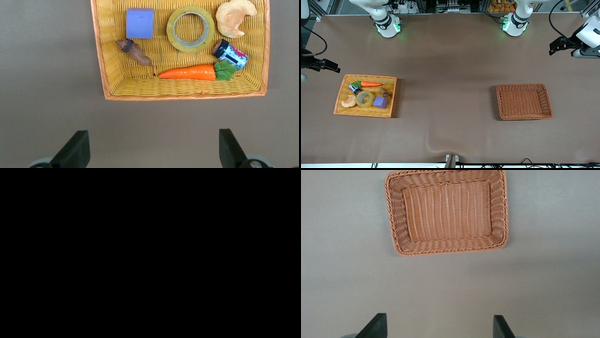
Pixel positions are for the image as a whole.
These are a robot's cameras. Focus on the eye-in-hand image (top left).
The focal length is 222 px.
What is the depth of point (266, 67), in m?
0.519
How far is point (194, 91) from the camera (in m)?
0.540
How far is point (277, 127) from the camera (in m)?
0.607
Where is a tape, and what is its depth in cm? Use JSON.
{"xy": [174, 28], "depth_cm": 52.2}
